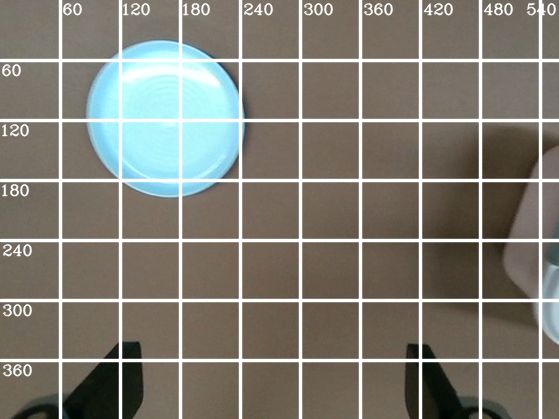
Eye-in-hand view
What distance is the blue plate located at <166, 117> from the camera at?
552 millimeters
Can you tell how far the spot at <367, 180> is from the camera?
571 millimeters
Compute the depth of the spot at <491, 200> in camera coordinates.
574 millimeters
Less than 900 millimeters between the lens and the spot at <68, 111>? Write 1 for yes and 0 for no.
1
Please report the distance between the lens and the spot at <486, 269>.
596 millimeters
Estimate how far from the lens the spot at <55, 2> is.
530 millimeters
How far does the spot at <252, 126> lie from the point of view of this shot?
559 millimeters
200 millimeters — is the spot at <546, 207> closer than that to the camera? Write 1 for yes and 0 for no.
0
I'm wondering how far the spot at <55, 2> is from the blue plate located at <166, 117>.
183 millimeters
